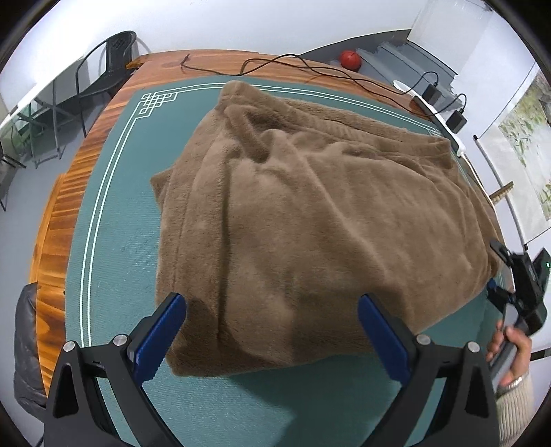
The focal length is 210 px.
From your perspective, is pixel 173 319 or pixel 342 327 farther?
pixel 342 327

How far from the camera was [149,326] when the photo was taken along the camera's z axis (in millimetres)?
73

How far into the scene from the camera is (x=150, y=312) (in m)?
0.154

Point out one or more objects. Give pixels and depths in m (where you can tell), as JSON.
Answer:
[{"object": "wooden table", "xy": [55, 248]}, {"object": "green mat", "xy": [117, 224], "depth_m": 0.179}, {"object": "black chair", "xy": [107, 69]}, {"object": "fluffy brown garment", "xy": [293, 206], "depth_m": 0.161}, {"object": "red ball", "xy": [350, 60]}]

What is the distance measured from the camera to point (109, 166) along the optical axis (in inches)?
8.00

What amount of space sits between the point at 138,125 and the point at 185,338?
29.5cm

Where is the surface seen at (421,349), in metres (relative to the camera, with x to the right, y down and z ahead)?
(0.060, 0.047, 0.060)

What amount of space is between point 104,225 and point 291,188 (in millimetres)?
199

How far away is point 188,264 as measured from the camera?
5.07 inches

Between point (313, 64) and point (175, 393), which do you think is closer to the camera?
point (175, 393)

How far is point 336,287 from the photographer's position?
15.0cm

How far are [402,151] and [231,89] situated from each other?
24.8 cm

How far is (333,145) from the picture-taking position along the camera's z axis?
0.695 feet

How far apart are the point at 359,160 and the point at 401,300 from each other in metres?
0.151

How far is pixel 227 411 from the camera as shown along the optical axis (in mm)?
128

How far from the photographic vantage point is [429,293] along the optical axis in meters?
0.169

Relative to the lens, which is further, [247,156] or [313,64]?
[313,64]

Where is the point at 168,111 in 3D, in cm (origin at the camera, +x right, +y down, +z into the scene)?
(-15.9, -18.8, 25.4)
